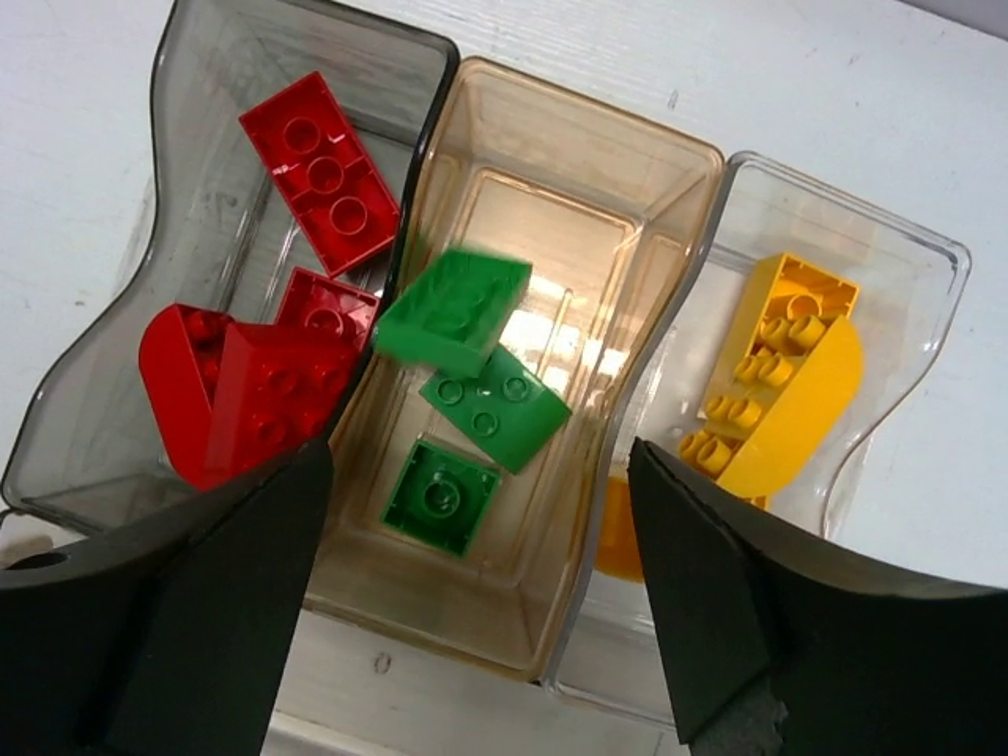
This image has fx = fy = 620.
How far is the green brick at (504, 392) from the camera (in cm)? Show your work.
Real size ≈ 3.0 cm
Edge pixels: (466, 434), (525, 370)
Size in the image = √((525 - 466)² + (434 - 370)²) = 87 px
Depth = focal length × real size / size in the image = 620 × 3.0 / 87 = 21.4 cm
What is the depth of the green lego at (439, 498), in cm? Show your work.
Real size ≈ 3.2 cm
Edge pixels: (420, 540), (460, 455)
Size in the image = √((460 - 420)² + (540 - 455)²) = 94 px
Depth = focal length × real size / size in the image = 620 × 3.2 / 94 = 21.1 cm
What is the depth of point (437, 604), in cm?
19.8
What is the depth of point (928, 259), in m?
0.183
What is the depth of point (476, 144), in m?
0.218
